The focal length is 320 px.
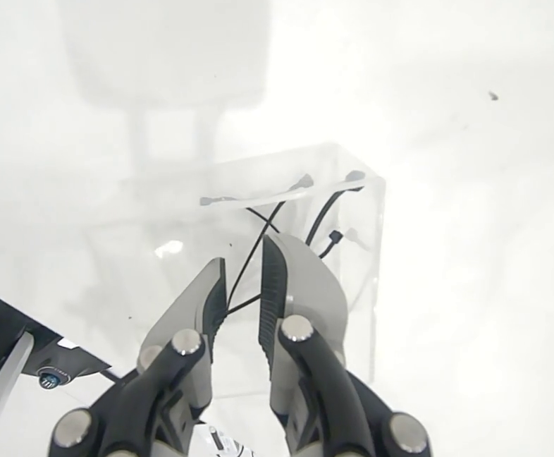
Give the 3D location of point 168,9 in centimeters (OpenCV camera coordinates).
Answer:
(-3.6, -7.0, 10.4)

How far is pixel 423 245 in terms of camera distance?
0.506 feet

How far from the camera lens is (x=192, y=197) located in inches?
5.14

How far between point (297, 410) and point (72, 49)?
0.437 feet

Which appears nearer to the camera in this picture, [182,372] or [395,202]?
[182,372]

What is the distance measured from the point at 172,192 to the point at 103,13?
6.2cm

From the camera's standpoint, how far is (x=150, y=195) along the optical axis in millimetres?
128

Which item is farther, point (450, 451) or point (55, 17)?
point (450, 451)

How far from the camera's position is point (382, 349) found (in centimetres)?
18.2

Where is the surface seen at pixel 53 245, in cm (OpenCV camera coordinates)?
(-10.4, 0.8, 13.3)

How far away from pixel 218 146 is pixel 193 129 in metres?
0.01

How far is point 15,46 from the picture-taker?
0.10 metres

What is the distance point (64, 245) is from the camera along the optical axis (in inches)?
5.26

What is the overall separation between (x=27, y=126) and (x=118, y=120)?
3.5cm

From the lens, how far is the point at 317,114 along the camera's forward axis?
0.12m

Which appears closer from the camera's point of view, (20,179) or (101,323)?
(20,179)

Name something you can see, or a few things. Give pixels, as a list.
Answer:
- black zip tie [248, 259]
- clear box [368, 247]

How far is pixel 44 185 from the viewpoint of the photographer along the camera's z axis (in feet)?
0.40
